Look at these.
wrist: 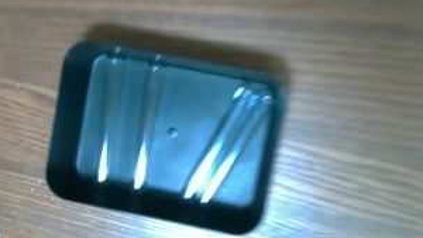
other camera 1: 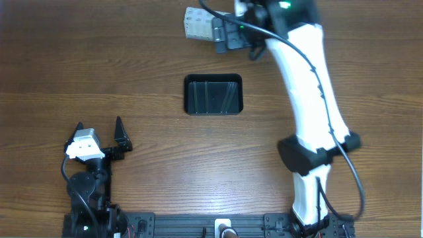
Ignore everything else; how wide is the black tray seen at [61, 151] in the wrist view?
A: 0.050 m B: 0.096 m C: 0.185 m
C
